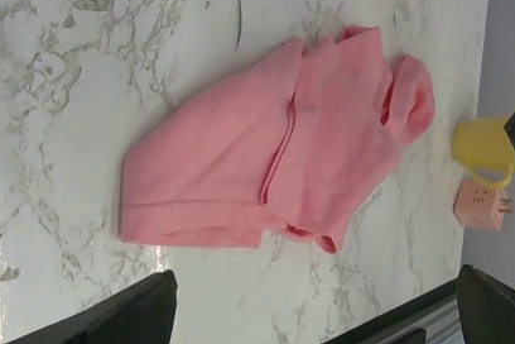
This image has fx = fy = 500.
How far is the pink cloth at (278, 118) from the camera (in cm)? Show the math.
True size ≈ 15.2 cm
Endpoints: (274, 230), (282, 46)
Size in the image = √((282 − 274)² + (230 − 46)²) = 184 px
Depth = focal length × true size ÷ size in the image = 500 × 15.2 ÷ 184 = 41.3 cm
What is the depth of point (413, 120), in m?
0.568
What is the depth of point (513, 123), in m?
0.254
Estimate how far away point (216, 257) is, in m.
0.403
